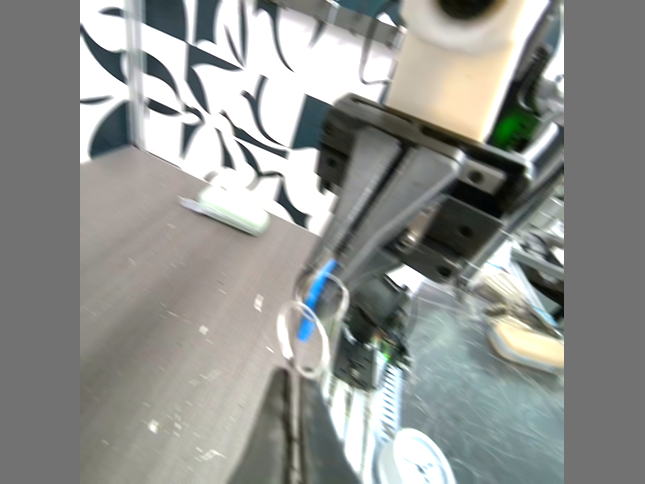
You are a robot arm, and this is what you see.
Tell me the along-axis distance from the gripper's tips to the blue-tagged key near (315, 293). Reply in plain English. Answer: 0.7 inches along the approach axis.
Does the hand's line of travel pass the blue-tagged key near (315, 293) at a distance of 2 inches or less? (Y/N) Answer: Y
